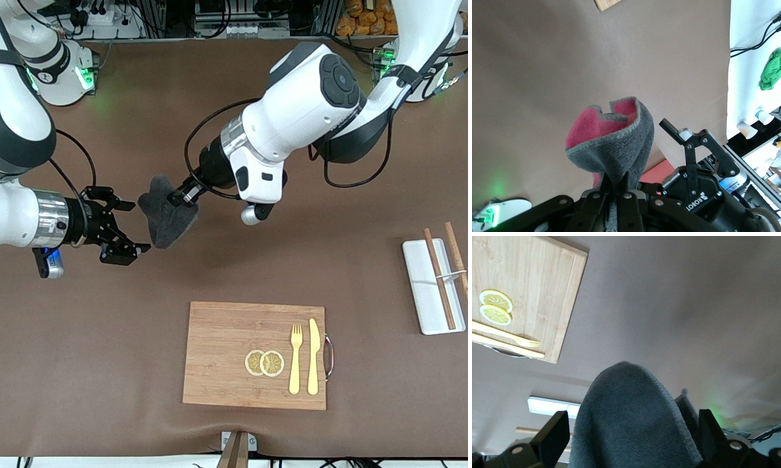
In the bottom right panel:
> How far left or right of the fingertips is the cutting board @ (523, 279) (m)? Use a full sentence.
The arm's lateral step to align the jaws with the cutting board @ (523, 279) is 0.218 metres to the left.
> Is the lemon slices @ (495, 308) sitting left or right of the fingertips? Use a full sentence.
The lemon slices @ (495, 308) lies to the gripper's left.
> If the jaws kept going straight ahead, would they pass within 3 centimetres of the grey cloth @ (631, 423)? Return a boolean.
True
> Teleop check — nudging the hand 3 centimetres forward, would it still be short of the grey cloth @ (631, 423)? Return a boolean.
False
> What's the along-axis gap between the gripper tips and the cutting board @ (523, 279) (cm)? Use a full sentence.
The approach depth from the fingertips to the cutting board @ (523, 279) is about 25.7 centimetres.
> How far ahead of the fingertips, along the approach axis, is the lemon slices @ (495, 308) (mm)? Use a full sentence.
Only counting the approach direction, the lemon slices @ (495, 308) is forward of the fingertip plane by 300 millimetres.
